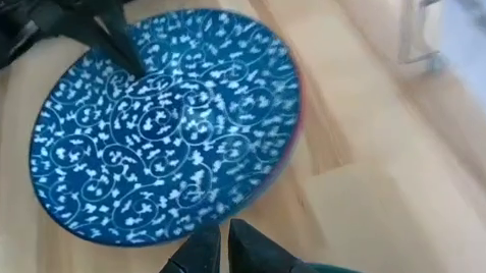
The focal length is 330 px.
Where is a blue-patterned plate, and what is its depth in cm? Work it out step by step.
Location: (159, 149)
Edges: (41, 201), (291, 58)
Apparent size = √((291 − 41)² + (201 − 58)²) = 288 px
Actual size ≈ 20.2 cm
Distance = focal length × actual size / apparent size = 330 × 20.2 / 288 = 23.1 cm
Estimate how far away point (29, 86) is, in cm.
36.0
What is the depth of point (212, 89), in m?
0.256
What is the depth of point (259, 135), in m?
0.220
